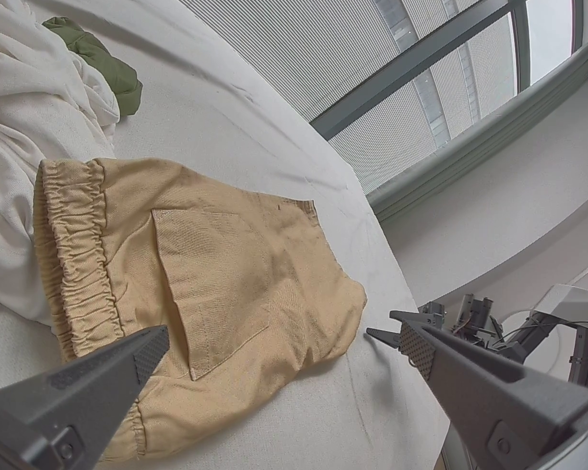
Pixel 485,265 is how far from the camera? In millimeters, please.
1643 millimeters
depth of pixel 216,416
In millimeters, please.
133 millimeters
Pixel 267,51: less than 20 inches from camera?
No
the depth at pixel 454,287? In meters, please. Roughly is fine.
1.76 meters
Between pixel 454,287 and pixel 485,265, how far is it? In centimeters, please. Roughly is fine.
29 centimeters
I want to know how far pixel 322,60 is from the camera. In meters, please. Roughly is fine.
1.08 meters
